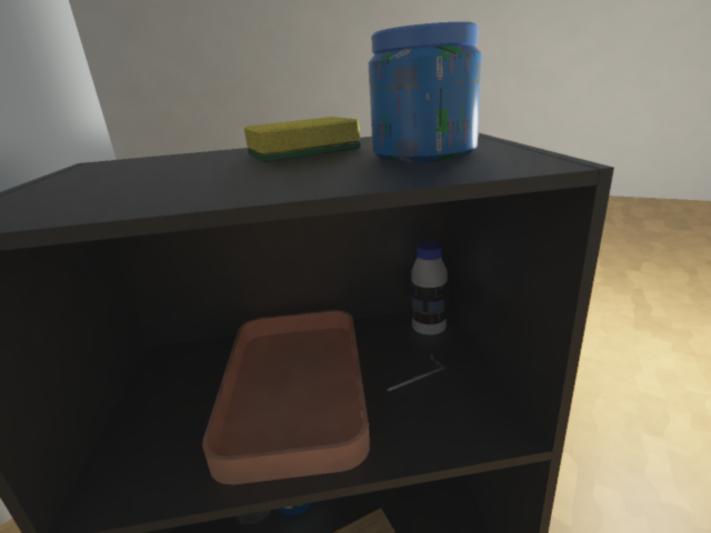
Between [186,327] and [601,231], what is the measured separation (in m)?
0.489

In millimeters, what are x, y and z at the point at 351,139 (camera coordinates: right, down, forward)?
(-4, -124, 408)

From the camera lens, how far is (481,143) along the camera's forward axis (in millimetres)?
388

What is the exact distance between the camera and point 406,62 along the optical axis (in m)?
0.295

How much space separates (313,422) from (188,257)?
0.258 meters

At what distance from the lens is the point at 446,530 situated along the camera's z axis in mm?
553

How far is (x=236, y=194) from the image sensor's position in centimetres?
27.1

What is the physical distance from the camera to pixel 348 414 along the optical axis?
417 millimetres

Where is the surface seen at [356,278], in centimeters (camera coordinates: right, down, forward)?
(0.1, 1.6, 56.3)

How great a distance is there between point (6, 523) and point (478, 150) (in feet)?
3.896

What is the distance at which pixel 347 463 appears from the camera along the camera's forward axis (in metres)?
0.358

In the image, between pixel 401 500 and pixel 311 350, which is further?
pixel 401 500

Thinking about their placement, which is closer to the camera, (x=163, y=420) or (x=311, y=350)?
(x=163, y=420)

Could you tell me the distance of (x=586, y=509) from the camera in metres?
0.826

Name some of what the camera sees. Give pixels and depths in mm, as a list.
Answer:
- jar (424, 91): 299 mm
- bottle (429, 290): 513 mm
- tray (289, 401): 440 mm
- sponge (301, 138): 386 mm

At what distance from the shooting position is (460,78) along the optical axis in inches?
11.81

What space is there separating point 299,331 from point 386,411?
0.611ft

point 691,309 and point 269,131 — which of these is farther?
point 691,309
